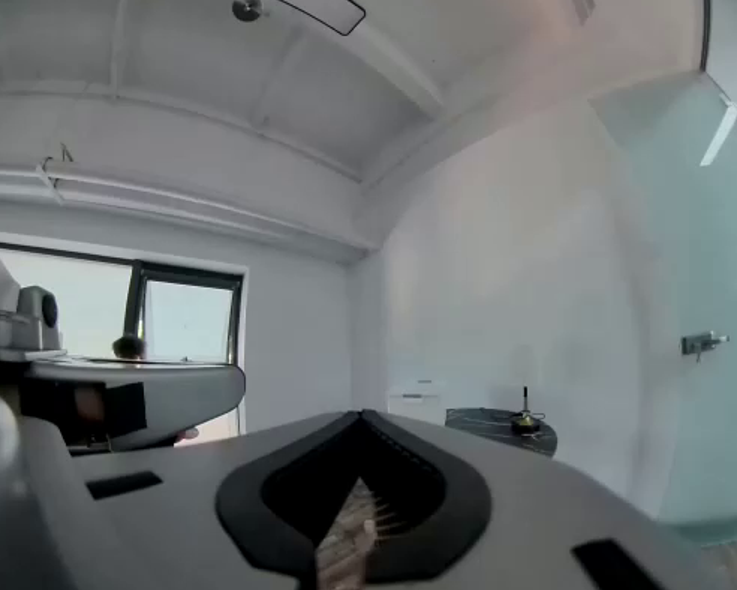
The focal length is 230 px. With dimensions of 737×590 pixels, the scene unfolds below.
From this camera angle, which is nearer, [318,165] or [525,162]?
[525,162]

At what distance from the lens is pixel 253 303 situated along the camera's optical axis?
1.69 m

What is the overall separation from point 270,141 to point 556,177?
2413 millimetres

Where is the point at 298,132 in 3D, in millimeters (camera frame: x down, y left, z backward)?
(-1697, 716, -2022)

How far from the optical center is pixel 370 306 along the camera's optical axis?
2.04 meters

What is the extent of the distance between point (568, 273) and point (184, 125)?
302.5 centimetres

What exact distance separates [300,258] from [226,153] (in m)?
1.19

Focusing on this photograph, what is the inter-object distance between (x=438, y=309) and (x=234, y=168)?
2.05 meters

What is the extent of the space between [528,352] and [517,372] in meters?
0.10

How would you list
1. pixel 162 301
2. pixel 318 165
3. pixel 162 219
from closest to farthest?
pixel 162 219, pixel 162 301, pixel 318 165

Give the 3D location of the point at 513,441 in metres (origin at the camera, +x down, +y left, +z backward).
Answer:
(0.563, -0.565, -0.695)

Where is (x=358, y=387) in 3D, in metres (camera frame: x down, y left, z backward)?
(0.879, 0.092, -2.056)

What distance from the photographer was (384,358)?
6.029 ft

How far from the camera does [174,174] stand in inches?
52.95

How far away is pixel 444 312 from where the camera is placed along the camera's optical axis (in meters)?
1.47

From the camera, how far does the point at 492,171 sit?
4.147 ft

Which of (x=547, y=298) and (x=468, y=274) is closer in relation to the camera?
(x=547, y=298)

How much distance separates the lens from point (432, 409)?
852 mm

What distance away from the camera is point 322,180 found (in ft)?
7.46

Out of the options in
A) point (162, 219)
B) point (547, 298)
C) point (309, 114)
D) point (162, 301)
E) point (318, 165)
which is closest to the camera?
point (547, 298)

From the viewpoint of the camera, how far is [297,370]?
1812 mm

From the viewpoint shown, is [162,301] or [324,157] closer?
[162,301]

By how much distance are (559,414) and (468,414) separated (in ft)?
1.61
